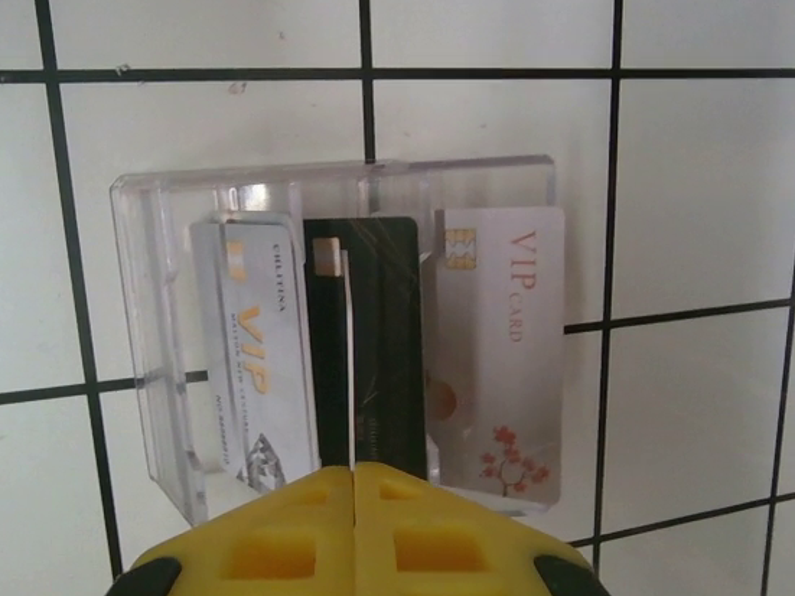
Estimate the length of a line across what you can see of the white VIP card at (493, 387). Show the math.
Physical size ≈ 8.5 cm
Opposite edges: (493, 208), (493, 497)
Apparent size = 497 - 208 = 289 px
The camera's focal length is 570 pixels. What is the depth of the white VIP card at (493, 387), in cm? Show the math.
Depth = focal length · physical size / apparent size = 570 · 8.5 / 289 = 16.8 cm
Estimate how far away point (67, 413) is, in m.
0.190
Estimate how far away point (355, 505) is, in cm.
7.4
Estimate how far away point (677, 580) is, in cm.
27.1
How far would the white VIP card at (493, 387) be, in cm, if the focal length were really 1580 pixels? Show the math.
Depth = focal length · physical size / apparent size = 1580 · 8.5 / 289 = 46.5 cm
